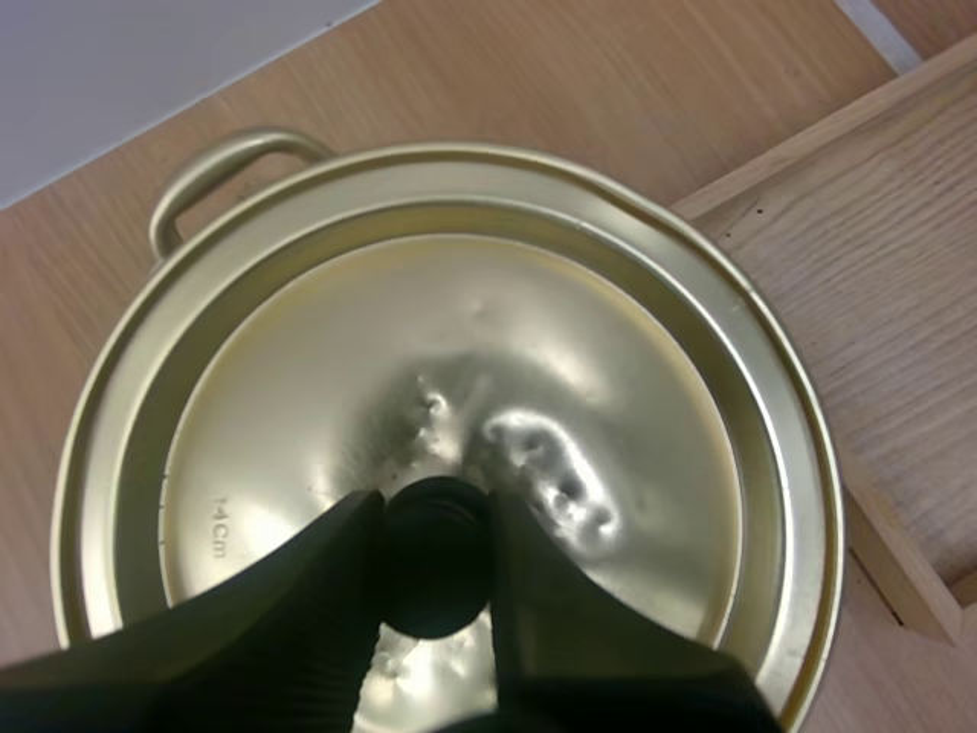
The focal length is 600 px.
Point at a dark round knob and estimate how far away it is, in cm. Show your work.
Location: (438, 552)
Opposite edges: (437, 477), (437, 639)
Apparent span = 639 - 477 = 162 px
Real span ≈ 3.2 cm
Distance = focal length × real span / apparent span = 600 × 3.2 / 162 = 11.9 cm
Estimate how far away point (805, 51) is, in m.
0.238
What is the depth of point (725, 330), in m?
0.136
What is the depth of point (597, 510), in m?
0.140
